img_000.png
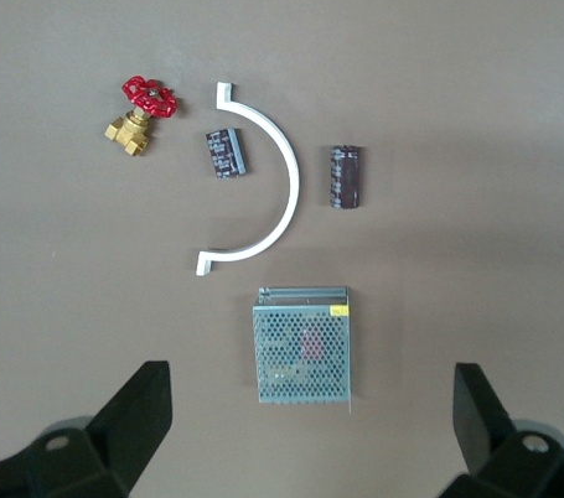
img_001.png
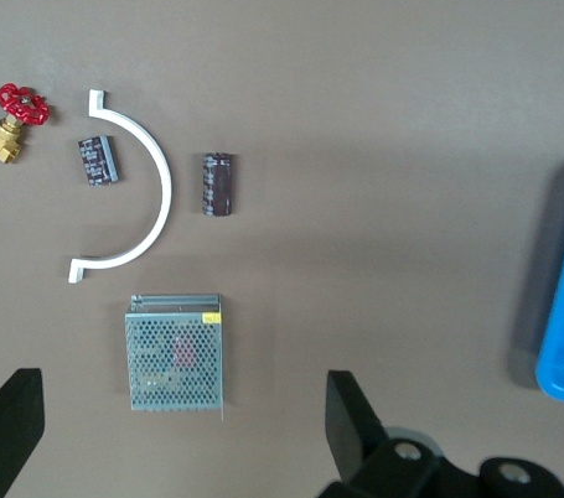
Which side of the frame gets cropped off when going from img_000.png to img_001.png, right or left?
left
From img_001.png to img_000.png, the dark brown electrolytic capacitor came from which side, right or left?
left
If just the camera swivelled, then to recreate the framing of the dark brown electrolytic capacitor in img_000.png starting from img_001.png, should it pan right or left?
left
